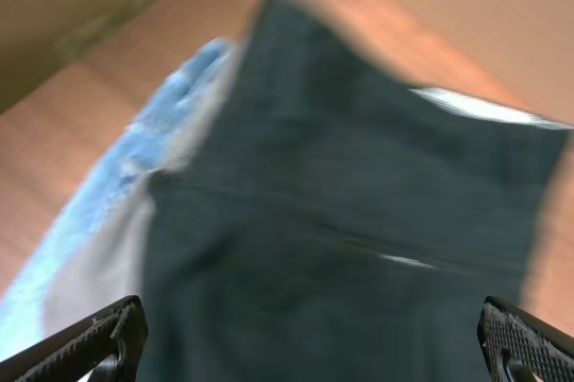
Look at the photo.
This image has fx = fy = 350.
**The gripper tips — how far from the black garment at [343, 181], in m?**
0.232 m

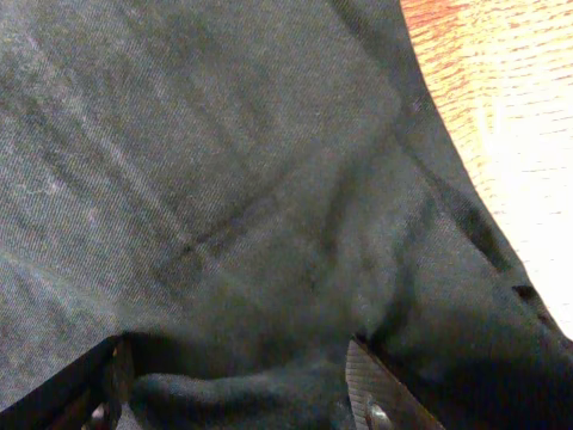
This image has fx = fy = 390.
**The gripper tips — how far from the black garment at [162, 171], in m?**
0.048 m

